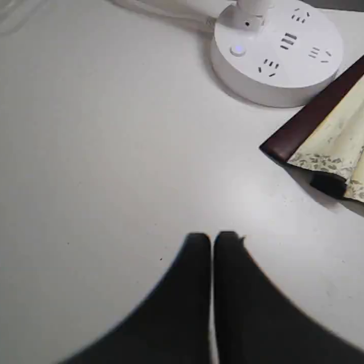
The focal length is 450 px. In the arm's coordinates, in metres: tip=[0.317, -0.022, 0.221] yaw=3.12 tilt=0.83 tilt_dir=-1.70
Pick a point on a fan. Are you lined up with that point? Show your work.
Fan: at (363, 137)
Spot straight below the gripper: (166, 346)
Gap right in the picture ≈ 0.185 m
Gap up in the picture ≈ 0.189 m
Picture right, in the arm's axes = (cos(yaw), sin(yaw)) = (cos(3.12), sin(3.12)) = (-1.000, 0.022)
Picture up, in the arm's axes = (-sin(yaw), cos(yaw)) = (-0.022, -1.000)
Move = gap right × picture right + gap up × picture up = 0.185 × (-1.000, 0.022) + 0.189 × (-0.022, -1.000) = (-0.189, -0.185) m
New position = tip + move = (0.317, -0.022) + (-0.189, -0.185) = (0.128, -0.207) m
Length of the move = √((-0.189)² + (-0.185)²) = 0.264 m
Lined up (within 0.02 m)? 0.264 ≥ 0.02, so no
